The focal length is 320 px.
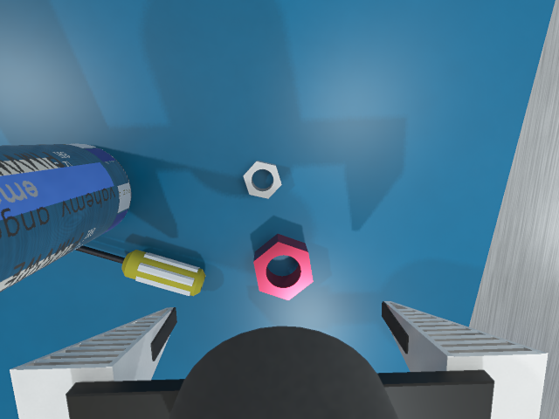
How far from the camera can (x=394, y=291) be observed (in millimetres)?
210

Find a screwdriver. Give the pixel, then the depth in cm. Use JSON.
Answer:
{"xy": [156, 271], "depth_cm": 18.4}

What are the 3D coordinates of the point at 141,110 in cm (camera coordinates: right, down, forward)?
(-7.8, -5.6, 18.2)

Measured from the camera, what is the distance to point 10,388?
21.8cm

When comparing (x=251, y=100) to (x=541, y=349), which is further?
(x=541, y=349)

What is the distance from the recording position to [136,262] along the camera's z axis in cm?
18.4

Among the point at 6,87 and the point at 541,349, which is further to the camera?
the point at 541,349

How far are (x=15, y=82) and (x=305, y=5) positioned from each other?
0.16 metres

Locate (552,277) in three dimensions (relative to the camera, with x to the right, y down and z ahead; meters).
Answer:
(0.180, 0.045, 0.212)

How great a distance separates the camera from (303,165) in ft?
0.63

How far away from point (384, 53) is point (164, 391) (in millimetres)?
188

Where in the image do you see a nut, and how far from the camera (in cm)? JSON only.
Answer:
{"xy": [282, 282], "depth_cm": 19.7}

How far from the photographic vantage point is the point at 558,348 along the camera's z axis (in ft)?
0.73

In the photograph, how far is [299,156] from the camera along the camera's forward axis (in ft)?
0.62

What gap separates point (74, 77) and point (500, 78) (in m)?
0.24

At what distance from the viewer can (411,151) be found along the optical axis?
0.19m

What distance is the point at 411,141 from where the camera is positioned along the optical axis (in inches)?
7.47

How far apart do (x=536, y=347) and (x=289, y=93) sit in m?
0.24
